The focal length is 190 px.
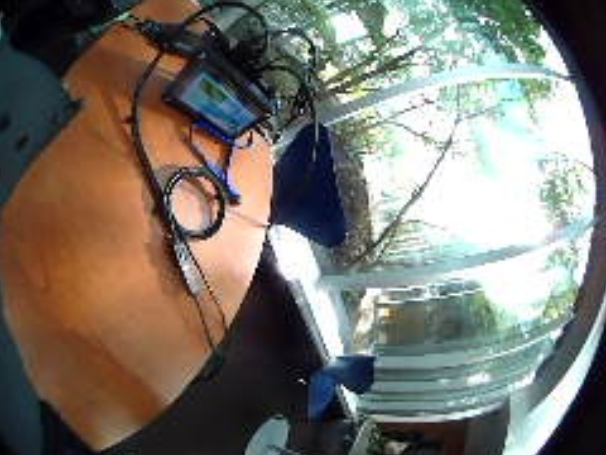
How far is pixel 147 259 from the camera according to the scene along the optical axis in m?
0.163

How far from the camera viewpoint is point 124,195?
0.148 m

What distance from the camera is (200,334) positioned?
20.5 centimetres

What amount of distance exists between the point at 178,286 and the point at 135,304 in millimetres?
54

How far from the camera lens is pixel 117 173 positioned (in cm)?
14.0

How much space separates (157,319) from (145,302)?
0.025 metres

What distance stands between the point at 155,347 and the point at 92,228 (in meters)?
0.142

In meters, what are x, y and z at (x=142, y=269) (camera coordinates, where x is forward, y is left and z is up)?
(0.157, 0.162, -0.047)

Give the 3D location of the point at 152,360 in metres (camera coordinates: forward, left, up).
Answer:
(0.146, 0.154, -0.150)

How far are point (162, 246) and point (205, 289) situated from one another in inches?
3.19

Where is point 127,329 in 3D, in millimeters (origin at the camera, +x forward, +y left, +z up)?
(130, 168, -108)

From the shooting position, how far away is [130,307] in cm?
13.8

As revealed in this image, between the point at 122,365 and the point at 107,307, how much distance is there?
0.216ft

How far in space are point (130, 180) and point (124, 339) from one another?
17.0 centimetres

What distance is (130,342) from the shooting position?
0.423ft

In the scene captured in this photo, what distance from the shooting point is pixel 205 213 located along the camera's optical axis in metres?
0.246

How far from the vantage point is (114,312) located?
4.84 inches

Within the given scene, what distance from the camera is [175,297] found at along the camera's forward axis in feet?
0.611
